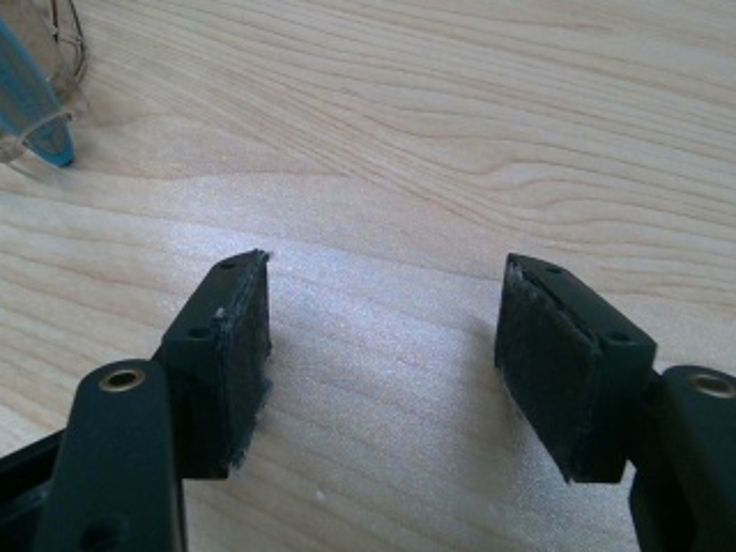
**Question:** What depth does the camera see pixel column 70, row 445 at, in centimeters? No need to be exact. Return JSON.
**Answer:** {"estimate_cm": 5}

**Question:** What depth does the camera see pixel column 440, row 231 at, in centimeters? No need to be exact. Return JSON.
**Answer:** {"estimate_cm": 13}

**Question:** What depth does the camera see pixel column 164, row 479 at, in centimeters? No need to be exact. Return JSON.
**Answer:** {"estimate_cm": 5}

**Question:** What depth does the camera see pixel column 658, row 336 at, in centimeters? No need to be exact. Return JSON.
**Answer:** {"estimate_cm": 11}

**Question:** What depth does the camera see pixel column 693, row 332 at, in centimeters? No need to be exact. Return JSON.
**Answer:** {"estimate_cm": 12}

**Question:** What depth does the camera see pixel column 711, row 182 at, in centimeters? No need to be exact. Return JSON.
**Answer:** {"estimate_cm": 14}

